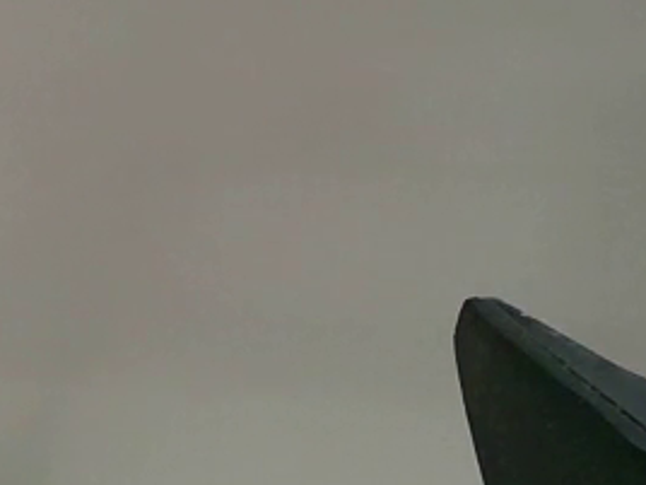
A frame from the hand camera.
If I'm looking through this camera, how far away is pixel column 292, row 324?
63.8 cm
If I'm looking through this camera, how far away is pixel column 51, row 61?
54.1 cm
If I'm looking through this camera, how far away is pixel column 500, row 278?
60.9 cm
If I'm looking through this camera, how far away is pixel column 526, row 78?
53.4 cm
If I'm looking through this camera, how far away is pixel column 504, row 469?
13.2 cm
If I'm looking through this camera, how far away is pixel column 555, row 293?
61.3 cm
